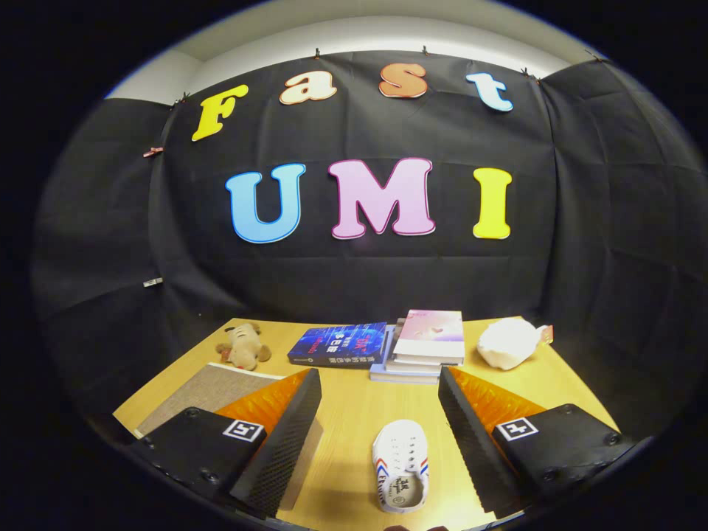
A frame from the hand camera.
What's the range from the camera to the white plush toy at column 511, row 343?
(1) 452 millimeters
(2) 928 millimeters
1
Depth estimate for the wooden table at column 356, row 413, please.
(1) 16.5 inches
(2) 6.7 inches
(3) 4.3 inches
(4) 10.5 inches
1
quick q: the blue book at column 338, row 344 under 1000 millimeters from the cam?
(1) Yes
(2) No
1
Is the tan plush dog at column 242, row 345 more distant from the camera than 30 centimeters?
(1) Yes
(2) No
1
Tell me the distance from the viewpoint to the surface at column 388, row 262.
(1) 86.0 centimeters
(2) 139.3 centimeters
1
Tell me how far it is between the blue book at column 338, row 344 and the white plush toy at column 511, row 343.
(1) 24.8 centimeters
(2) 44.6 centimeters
2
